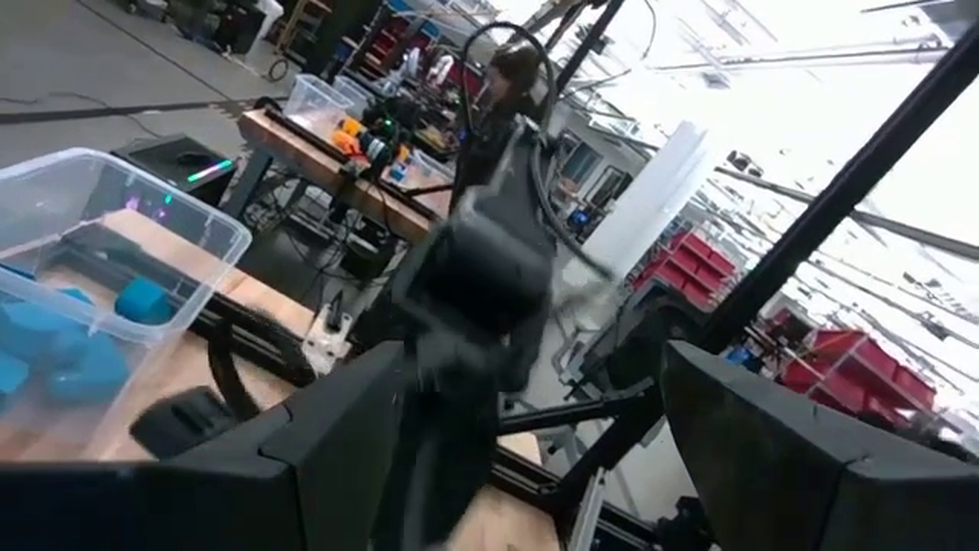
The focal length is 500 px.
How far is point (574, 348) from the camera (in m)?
2.557
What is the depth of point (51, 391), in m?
0.412
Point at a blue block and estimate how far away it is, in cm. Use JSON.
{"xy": [89, 383], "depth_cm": 40.5}
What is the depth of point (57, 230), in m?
0.526
